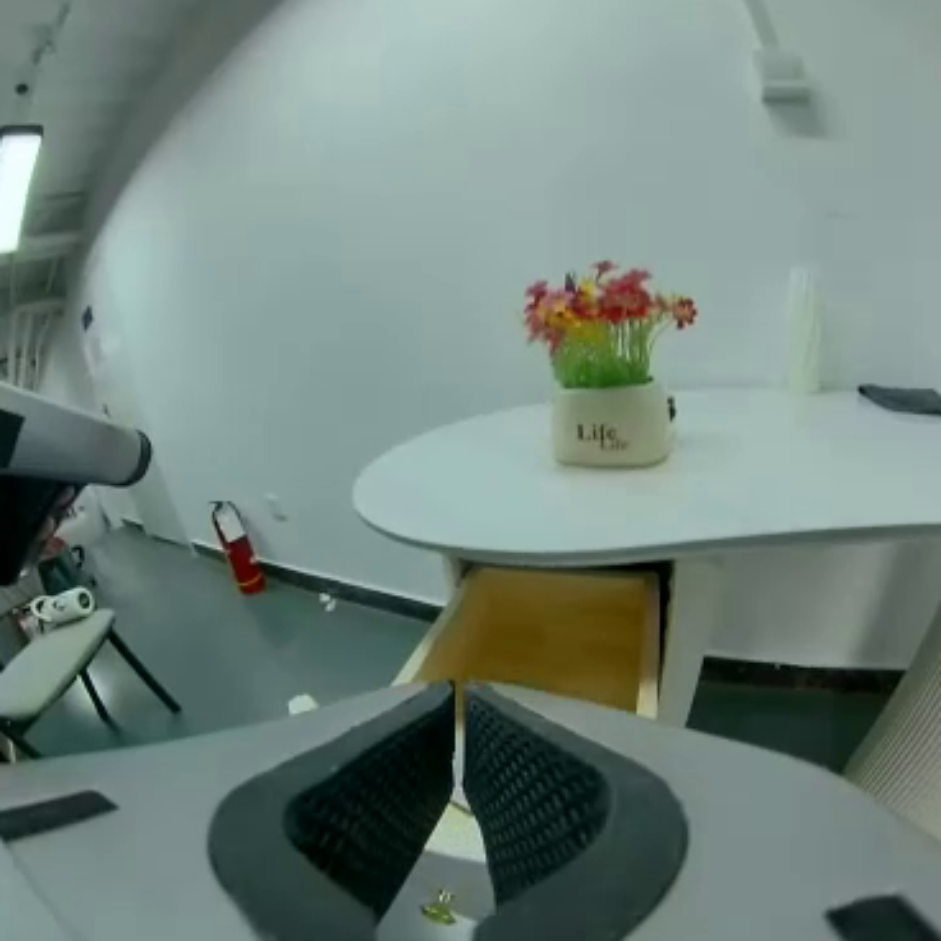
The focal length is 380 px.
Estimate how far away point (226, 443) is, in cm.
156.6
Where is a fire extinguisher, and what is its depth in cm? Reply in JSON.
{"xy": [226, 522], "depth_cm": 160.0}
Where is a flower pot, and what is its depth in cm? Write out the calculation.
Pixel: (602, 425)
Opposite edges: (553, 424), (671, 424)
Size in pixels = 671 − 553 = 118 px
Physical size ≈ 11.7 cm
Depth = focal length × physical size / size in pixels = 380 × 11.7 / 118 = 37.7 cm
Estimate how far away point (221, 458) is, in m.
1.639
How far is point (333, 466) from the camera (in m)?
1.254
